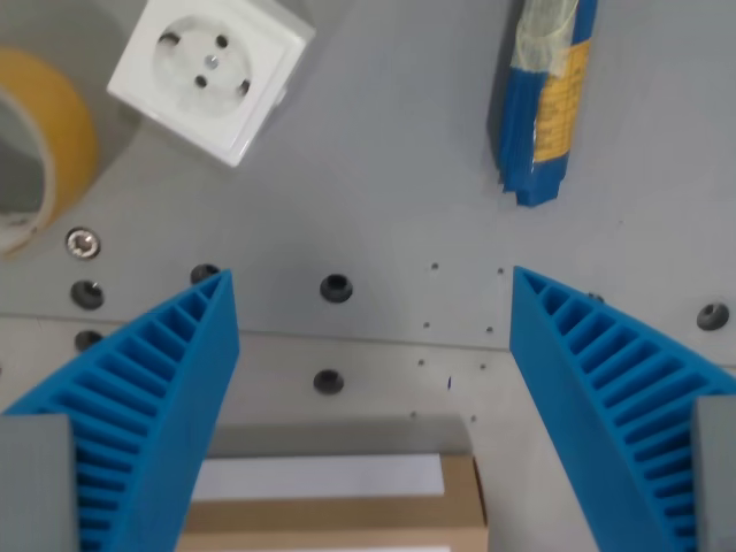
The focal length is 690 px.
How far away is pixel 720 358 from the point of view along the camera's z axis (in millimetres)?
404

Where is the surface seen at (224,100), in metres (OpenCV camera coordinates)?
(-0.063, -0.078, 0.298)

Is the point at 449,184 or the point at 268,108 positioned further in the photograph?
the point at 449,184

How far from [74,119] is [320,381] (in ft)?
0.626

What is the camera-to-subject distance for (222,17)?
0.277 meters

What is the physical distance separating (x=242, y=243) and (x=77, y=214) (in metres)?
0.085

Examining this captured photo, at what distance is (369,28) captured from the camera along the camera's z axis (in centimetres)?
32.5

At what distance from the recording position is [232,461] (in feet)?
1.396

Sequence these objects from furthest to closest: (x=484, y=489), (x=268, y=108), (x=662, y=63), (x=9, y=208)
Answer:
1. (x=484, y=489)
2. (x=9, y=208)
3. (x=662, y=63)
4. (x=268, y=108)

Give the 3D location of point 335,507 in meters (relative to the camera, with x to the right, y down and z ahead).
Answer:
(-0.021, 0.125, 0.389)

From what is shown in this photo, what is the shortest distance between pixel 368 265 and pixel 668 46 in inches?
7.09

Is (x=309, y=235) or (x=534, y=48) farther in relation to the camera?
(x=309, y=235)

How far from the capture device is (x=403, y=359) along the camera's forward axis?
402 mm

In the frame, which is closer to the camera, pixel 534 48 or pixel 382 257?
pixel 534 48

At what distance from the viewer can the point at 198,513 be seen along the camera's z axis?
0.390m

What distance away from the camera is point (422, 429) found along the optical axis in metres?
0.423

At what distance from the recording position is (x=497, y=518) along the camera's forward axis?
45.6 centimetres

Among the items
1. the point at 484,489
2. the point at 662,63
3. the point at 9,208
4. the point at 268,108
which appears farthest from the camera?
the point at 484,489

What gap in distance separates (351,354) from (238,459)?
0.332 feet

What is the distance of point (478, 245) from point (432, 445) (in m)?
0.135

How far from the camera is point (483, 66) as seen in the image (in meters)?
0.332

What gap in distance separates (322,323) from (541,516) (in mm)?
200

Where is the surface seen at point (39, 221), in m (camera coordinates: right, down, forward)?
(-0.149, -0.028, 0.314)
